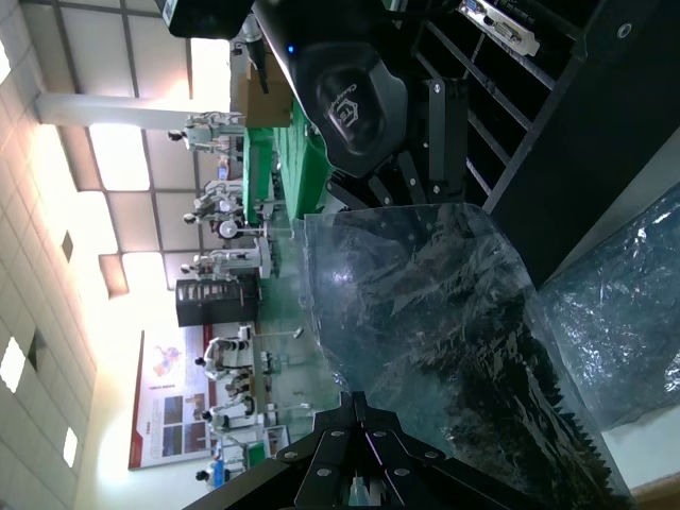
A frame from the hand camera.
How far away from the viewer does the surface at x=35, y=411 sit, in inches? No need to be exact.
213 inches
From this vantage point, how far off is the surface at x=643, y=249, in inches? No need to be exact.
15 inches
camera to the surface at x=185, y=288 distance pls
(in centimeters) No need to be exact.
786 centimeters
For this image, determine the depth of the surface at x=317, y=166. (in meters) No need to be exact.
1.83 meters
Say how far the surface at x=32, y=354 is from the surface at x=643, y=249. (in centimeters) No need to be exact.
668 centimeters
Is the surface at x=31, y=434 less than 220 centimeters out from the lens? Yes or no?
no
